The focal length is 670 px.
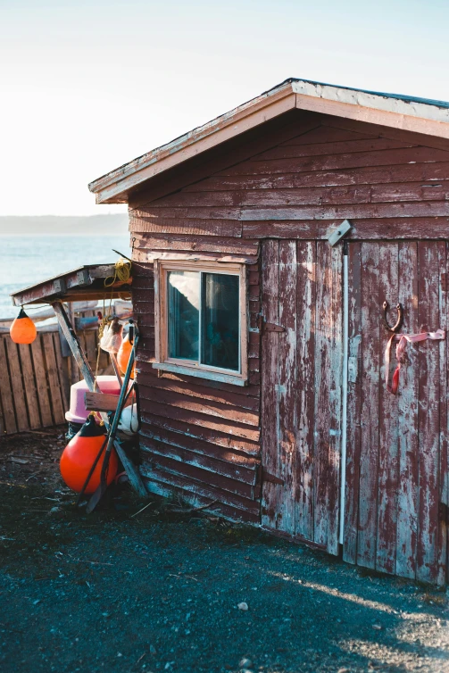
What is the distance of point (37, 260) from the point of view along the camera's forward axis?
223ft

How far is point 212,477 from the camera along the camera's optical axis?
6982mm

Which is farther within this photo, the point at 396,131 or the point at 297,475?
the point at 297,475

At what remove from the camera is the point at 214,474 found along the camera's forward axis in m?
6.95

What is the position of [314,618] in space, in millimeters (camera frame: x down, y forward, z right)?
(2126, 5034, 678)

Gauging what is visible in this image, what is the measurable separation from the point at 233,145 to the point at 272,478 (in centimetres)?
319

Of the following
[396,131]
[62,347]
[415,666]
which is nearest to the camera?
[415,666]

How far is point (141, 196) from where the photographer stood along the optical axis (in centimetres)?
734

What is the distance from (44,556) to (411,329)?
3.86 meters

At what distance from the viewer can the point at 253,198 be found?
20.7 feet

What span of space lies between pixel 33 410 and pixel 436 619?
7456 millimetres

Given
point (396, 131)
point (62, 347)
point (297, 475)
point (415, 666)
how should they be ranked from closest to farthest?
point (415, 666) < point (396, 131) < point (297, 475) < point (62, 347)

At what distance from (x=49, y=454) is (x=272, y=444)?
4.46m

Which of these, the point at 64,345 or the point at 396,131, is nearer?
the point at 396,131

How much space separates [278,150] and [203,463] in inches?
128

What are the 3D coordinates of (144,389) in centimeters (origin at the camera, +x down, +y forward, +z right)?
(60, 763, -91)

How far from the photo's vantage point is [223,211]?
21.5 feet

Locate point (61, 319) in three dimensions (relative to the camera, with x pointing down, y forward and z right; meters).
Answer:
(-0.19, 7.89, -1.92)

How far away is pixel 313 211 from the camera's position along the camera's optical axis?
5.84m

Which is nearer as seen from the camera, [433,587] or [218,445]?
[433,587]

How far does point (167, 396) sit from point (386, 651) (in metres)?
3.60

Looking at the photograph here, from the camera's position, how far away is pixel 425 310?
5.20m

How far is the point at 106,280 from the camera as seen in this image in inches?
299
